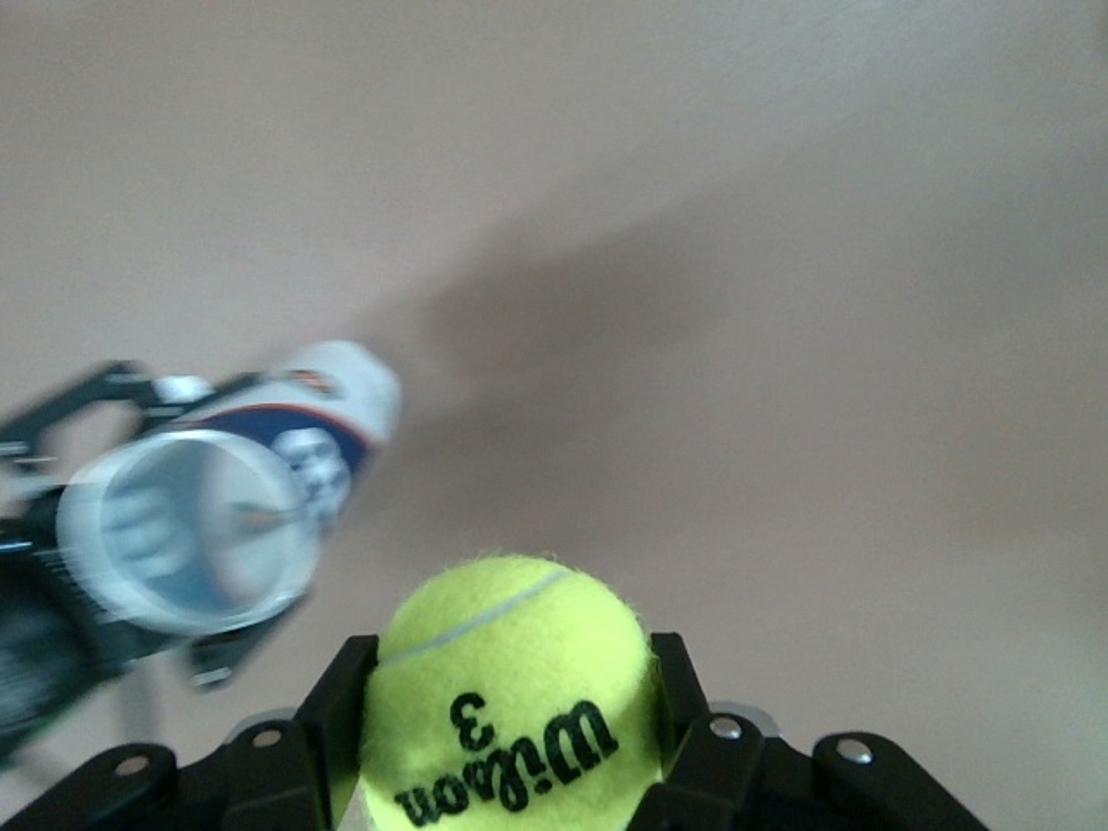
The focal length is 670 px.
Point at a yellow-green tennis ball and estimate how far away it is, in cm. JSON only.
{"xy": [513, 684], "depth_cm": 11.9}
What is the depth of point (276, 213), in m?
0.46
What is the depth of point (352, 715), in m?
0.13
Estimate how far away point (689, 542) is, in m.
0.51
